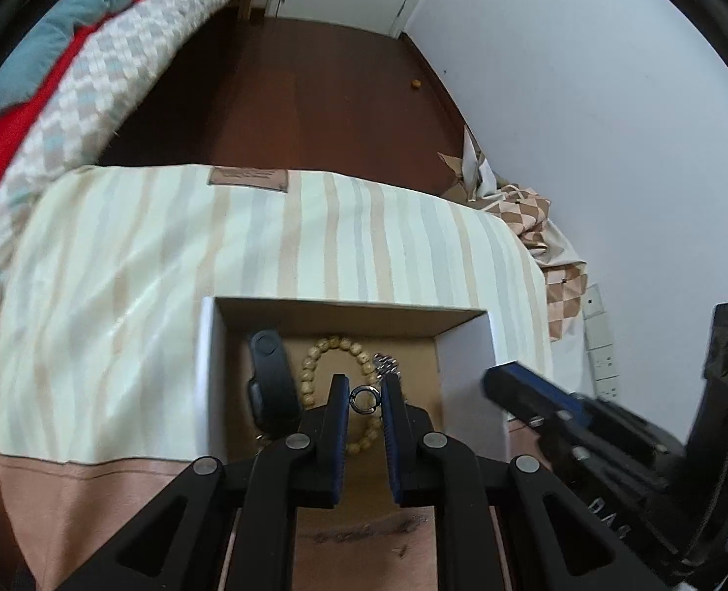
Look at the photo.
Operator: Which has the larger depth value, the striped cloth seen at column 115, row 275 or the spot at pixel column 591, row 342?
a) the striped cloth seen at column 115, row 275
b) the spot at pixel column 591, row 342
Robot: b
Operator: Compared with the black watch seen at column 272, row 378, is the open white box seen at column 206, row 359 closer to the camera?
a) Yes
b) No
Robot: a
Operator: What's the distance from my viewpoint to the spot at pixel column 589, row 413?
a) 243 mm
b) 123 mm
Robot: b
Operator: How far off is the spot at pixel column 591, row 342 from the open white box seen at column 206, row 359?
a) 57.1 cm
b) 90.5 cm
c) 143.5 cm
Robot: b
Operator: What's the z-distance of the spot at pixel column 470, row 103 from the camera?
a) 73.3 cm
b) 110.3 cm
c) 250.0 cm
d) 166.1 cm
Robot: b
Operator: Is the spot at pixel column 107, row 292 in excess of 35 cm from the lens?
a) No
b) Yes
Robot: a
